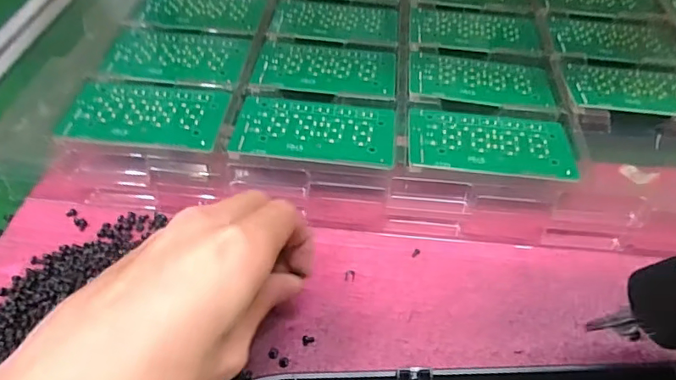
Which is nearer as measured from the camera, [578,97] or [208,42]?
[578,97]

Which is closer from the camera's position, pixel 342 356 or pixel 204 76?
pixel 342 356

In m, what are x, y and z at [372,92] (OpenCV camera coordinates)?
(0.025, -0.071, 0.367)

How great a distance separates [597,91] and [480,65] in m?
0.086

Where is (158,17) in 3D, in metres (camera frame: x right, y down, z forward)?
(-0.150, -0.145, 0.421)

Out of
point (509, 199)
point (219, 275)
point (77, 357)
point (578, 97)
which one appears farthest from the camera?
point (578, 97)

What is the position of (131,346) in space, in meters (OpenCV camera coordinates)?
(-0.068, 0.051, 0.164)

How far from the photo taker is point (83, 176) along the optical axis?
321 mm

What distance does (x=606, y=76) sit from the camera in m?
0.384

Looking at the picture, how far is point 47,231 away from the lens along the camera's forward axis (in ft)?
1.048

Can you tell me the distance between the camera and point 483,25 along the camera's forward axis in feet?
1.415

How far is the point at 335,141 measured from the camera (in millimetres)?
333

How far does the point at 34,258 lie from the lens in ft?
1.004

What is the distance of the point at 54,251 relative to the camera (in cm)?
31.1

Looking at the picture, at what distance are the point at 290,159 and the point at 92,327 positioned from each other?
17.5 centimetres

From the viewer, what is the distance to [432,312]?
11.45 inches

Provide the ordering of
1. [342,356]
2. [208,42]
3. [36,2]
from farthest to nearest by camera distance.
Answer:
[36,2], [208,42], [342,356]

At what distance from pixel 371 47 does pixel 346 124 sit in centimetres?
9.6

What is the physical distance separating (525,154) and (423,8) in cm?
18.9

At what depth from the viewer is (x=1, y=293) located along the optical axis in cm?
29.4

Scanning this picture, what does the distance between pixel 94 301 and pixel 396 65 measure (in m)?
0.284

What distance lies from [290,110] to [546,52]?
0.711ft

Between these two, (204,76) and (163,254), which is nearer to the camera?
(163,254)
